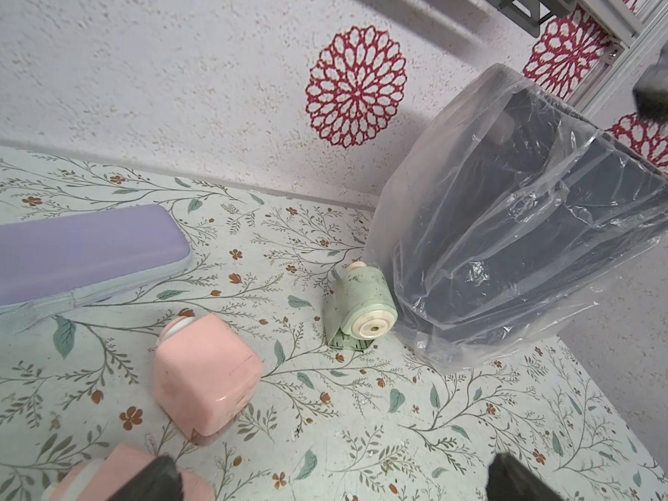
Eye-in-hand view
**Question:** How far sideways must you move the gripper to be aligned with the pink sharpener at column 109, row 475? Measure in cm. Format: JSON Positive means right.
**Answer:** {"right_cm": -12.0}

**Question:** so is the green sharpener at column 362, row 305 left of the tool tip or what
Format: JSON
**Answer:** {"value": false}

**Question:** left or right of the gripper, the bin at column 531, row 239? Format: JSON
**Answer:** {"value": "right"}

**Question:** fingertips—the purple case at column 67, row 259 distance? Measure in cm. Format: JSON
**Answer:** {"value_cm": 29.5}

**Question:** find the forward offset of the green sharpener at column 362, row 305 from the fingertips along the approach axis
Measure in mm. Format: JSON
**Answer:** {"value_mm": 230}

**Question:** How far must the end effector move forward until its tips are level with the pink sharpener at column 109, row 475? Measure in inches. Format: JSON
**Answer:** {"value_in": 1.9}

